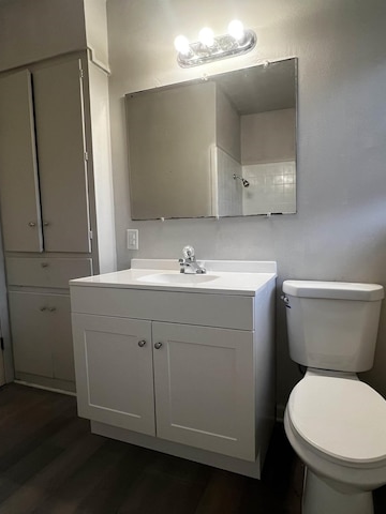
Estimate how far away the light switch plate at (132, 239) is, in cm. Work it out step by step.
Opposite edges: (132, 228), (132, 250)
Actual size ≈ 13.3 cm
Apparent size = 250 − 228 = 22 px
Focal length ≈ 280 px
Depth = focal length × actual size ÷ apparent size = 280 × 13.3 ÷ 22 = 169.3 cm
